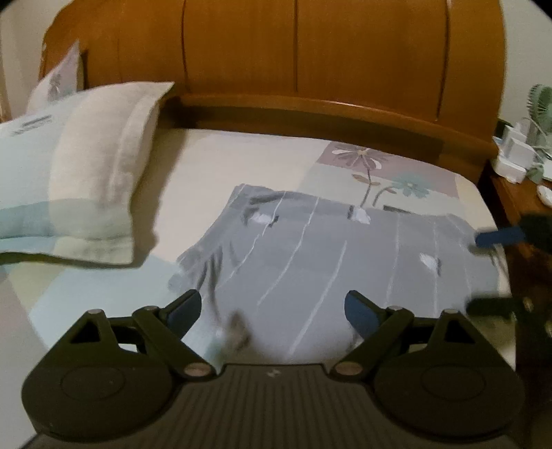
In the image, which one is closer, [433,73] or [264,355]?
[264,355]

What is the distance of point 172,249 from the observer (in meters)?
0.263

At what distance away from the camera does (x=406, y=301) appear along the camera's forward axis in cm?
18.7

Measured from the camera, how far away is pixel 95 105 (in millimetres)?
273

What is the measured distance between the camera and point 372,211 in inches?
10.21

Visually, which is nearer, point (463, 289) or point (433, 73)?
point (463, 289)

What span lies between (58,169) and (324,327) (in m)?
0.325

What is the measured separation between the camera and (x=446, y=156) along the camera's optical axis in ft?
1.181

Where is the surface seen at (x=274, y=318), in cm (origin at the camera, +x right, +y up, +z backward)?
(0.1, -6.6, -18.9)

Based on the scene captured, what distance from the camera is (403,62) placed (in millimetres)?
301

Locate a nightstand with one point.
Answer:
[518, 193]

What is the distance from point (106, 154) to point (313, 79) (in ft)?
1.139

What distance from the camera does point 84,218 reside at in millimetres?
218

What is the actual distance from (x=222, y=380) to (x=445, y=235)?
26.8 cm

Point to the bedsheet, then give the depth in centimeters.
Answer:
[396, 173], 34.8 centimeters

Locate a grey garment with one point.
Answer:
[331,249]

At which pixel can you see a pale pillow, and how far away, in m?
(86, 173), 0.226 m

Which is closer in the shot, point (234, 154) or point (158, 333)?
point (158, 333)

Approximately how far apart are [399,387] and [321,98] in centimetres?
44.6

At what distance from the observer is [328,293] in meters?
0.197

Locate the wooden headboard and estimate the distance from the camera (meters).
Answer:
(311, 69), 0.374 meters

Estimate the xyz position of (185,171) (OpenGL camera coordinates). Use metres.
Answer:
(-0.138, 0.096, -0.377)
